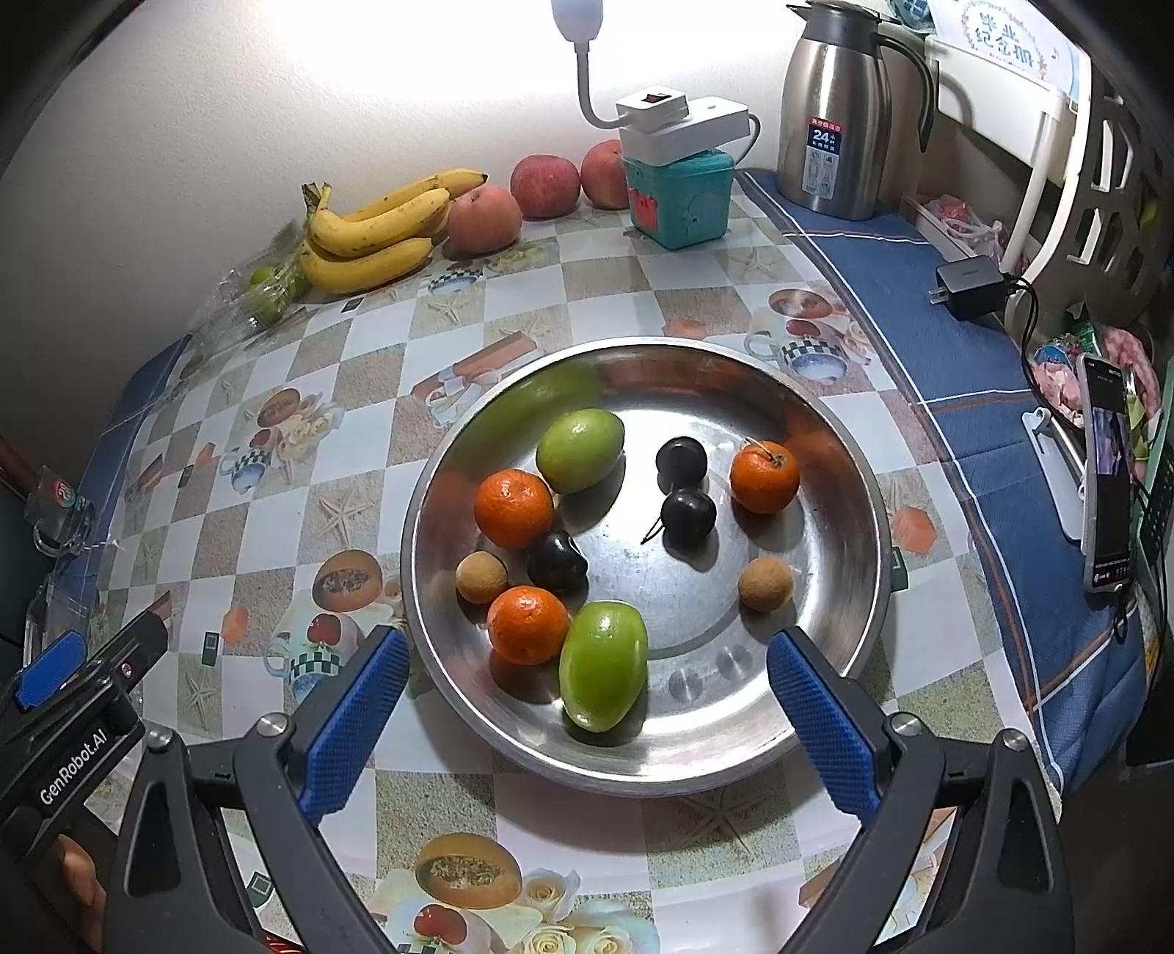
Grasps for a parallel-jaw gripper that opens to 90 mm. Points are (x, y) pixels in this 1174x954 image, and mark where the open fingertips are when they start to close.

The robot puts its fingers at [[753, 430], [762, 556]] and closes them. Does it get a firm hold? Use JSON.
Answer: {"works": true}

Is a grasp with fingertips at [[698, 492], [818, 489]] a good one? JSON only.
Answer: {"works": true}

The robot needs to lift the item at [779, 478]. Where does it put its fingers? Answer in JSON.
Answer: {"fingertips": [[710, 467], [809, 511]]}

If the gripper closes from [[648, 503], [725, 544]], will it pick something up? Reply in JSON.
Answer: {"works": true}

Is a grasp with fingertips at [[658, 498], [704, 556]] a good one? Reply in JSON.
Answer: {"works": true}

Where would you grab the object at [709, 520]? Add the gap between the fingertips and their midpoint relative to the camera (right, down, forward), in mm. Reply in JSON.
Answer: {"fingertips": [[648, 521], [724, 523]], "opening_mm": 39, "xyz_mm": [52, 9, 226]}

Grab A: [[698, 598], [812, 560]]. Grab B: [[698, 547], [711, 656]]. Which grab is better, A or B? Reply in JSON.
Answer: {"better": "A", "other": "misses"}

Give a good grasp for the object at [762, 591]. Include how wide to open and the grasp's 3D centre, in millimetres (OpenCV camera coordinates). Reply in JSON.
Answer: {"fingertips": [[726, 560], [798, 620]], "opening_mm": 48, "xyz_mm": [86, 41, 204]}

